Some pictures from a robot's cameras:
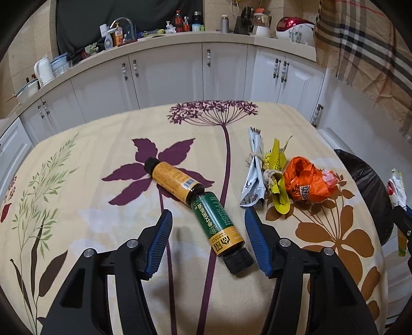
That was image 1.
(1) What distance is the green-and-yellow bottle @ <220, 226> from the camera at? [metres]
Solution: 0.112
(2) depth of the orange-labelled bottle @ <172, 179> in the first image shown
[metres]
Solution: 0.143
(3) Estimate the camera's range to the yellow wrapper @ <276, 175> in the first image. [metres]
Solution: 0.143
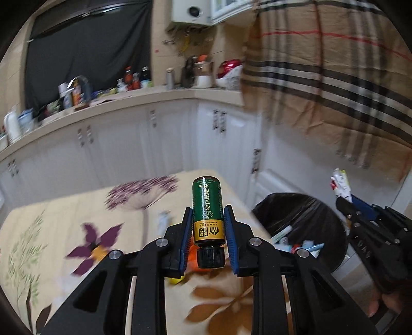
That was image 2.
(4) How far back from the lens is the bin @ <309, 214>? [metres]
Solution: 0.390
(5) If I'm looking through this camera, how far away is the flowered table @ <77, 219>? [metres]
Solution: 0.235
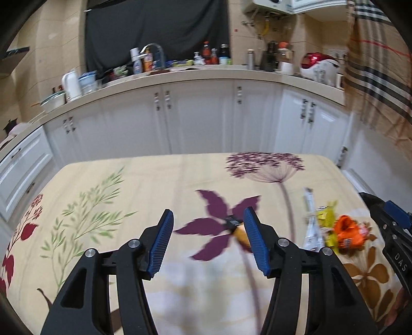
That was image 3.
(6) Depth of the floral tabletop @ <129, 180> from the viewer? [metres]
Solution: 0.278
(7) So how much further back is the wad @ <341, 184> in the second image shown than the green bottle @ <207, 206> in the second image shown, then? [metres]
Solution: 0.045
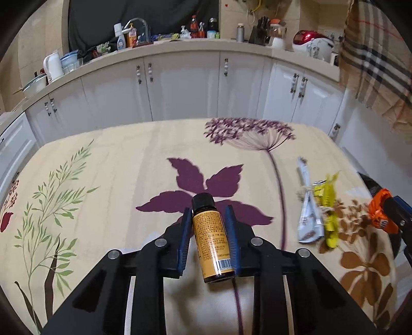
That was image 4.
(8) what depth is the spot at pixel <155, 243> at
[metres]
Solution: 0.073
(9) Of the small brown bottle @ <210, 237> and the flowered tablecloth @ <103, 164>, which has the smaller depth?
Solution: small brown bottle
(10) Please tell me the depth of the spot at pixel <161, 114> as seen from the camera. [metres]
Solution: 0.946
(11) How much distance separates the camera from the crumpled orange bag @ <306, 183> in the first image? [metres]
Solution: 0.124
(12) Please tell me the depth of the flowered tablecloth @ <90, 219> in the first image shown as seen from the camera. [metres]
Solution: 0.133
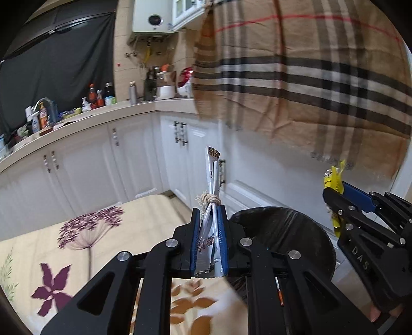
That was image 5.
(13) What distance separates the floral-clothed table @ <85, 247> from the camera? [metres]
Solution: 0.190
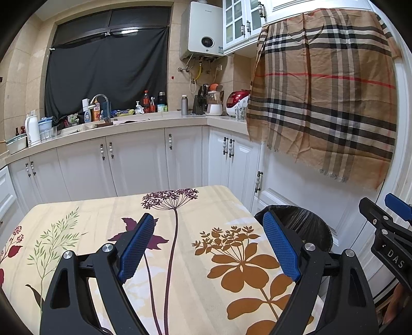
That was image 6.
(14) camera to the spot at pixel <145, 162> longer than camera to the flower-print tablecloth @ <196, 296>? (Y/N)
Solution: Y
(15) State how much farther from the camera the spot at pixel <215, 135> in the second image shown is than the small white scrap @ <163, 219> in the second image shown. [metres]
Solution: 0.701
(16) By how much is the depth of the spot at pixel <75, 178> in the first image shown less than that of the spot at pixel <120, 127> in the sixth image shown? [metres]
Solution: 0.741
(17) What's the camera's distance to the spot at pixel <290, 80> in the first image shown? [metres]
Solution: 0.597
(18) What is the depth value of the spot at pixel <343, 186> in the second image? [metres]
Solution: 0.151
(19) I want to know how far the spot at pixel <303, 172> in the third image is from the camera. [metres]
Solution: 0.273
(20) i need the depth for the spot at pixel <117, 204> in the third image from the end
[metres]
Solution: 0.155
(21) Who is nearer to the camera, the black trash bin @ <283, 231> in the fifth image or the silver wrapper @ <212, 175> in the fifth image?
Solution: silver wrapper
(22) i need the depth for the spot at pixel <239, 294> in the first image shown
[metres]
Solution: 0.094
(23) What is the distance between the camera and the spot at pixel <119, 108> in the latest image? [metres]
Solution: 1.346
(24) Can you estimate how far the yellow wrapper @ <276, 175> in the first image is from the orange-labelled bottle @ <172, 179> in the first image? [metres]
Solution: 0.099
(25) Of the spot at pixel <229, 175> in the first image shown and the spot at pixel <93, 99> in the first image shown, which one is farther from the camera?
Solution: spot at pixel <93, 99> in the first image shown
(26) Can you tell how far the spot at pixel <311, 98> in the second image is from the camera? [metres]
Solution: 0.316
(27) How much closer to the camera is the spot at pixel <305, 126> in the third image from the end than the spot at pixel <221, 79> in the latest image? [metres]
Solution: 1.199
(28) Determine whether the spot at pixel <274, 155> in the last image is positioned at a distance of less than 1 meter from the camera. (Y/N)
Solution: Y
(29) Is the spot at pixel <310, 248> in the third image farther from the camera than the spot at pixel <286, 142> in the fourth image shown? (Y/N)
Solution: N
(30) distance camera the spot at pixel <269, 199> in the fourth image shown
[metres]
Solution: 0.163
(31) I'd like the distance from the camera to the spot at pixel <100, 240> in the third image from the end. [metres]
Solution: 0.123
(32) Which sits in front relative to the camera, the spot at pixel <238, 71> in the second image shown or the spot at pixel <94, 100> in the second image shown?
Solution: spot at pixel <238, 71> in the second image shown
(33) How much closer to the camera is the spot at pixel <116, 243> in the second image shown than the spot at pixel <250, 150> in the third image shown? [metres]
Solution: 0.970
